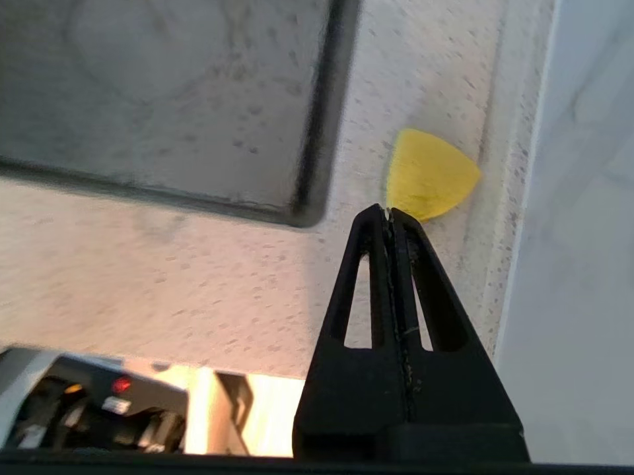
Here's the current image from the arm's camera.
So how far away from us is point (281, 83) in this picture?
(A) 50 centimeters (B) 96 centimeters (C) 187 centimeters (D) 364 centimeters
A
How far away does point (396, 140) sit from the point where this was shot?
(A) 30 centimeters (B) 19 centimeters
A
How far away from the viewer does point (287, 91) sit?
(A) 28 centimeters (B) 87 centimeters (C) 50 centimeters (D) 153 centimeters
C
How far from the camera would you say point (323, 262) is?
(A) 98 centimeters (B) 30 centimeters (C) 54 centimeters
B
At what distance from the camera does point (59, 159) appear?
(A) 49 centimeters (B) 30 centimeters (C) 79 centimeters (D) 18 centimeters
A
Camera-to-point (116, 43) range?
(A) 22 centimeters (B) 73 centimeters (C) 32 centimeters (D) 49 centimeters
D
